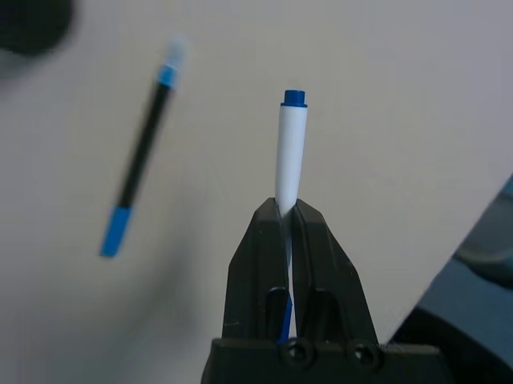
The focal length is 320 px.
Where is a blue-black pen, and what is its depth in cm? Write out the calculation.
Pixel: (164, 88)
Endpoints: (108, 257), (180, 41)
Size in the image = sqrt((180 - 108)^2 + (257 - 41)^2) = 228 px
Physical size: about 16.1 cm
Distance from the camera = focal length * physical size / size in the image = 320 * 16.1 / 228 = 22.6 cm
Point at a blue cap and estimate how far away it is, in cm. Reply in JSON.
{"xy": [294, 98], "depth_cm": 11.0}
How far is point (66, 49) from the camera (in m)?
0.217
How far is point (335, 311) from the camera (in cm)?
7.8
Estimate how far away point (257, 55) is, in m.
0.220
